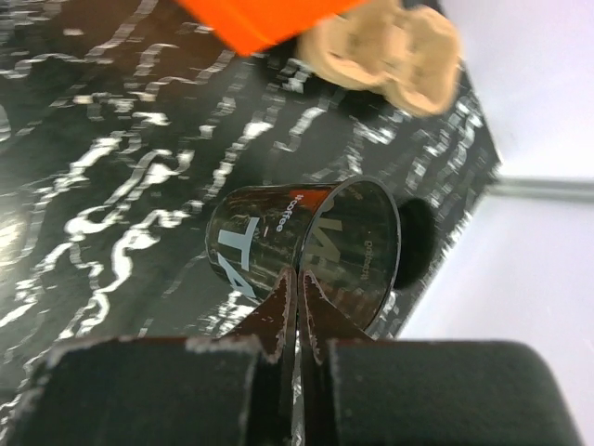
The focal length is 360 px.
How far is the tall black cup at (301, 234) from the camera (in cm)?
21.8
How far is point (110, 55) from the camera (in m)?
0.291
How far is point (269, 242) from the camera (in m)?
0.166
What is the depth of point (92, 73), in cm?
28.6
